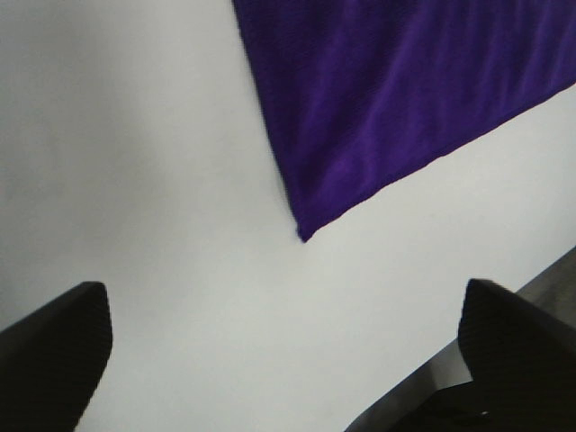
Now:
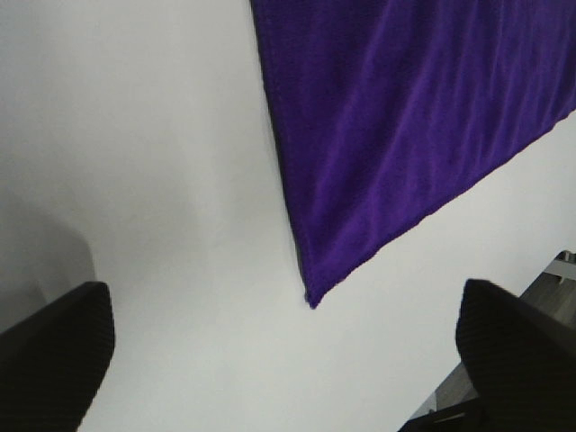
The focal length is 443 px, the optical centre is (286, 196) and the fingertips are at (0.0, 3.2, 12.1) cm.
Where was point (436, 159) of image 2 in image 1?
[445, 99]
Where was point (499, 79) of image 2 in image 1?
[528, 11]
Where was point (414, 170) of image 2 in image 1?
[418, 110]
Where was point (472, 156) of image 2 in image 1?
[494, 94]
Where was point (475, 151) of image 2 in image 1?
[499, 89]
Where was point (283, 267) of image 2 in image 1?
[272, 203]
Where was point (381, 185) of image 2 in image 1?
[376, 125]
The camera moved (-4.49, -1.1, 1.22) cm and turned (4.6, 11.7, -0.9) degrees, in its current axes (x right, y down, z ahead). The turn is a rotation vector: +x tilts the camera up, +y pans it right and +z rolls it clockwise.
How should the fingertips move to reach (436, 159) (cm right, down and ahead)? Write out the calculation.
Same point in image 1: (445, 99)
Lens distortion: small
Corrected for the turn = (445, 99) rotated by (-4.6, -11.7, 0.9) degrees = (348, 141)
Disparity in x = 348 - 436 = -88 px
Pixels from centre = 348 - 286 = 62 px
Depth = (focal length * move right - pixels from centre * move ahead) / disparity = (443 * (-4.49) - 62 * 1.22) / (-88) = (-1989.07 - 75.64) / (-88) = -2064.71 / (-88) = 23.5 cm
Right of the camera = (x - centre x) * depth / focal length = (436 - 286) * 23.5 / 443 = 8.0 cm
Down from the camera = (y - centre y) * depth / focal length = (159 - 196) * 23.5 / 443 = -2.0 cm
Offset = (right, down, depth) - fingertips = (8.0, -2.0, 23.5) - (0.0, 3.2, 12.1) = (8.0, -5.2, 11.4) cm
Between the fingers? no
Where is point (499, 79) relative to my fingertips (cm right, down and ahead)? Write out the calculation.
Same point in image 1: (528, 11)
Lens distortion: small
Corrected for the turn = (528, 11) rotated by (-4.6, -11.7, 0.9) degrees = (418, 67)
Disparity in x = 418 - 499 = -81 px
Pixels from centre = 418 - 286 = 132 px
Depth = (focal length * move right - pixels from centre * move ahead) / disparity = (443 * (-4.49) - 132 * 1.22) / (-81) = (-1989.07 - 161.04) / (-81) = -2150.11 / (-81) = 26.5 cm
Right of the camera ~ 12.6 cm
Down from the camera ~ -6.9 cm
Offset = (right, down, depth) - fingertips = (12.6, -6.9, 26.5) - (0.0, 3.2, 12.1) = (12.6, -10.1, 14.4) cm
Between the fingers? no
